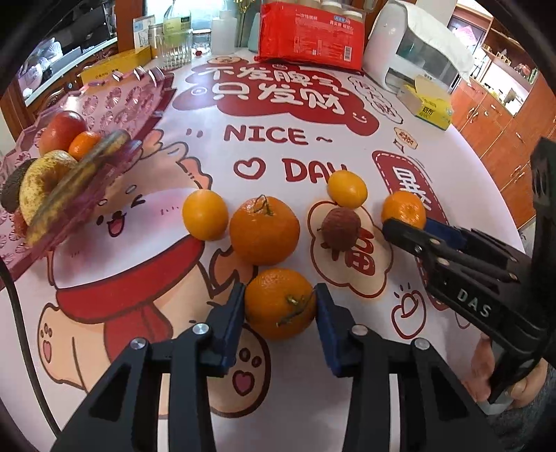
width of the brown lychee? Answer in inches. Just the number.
1.1

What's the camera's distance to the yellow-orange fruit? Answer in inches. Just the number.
6.6

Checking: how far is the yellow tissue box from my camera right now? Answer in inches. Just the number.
13.1

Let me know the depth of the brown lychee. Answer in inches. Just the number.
5.7

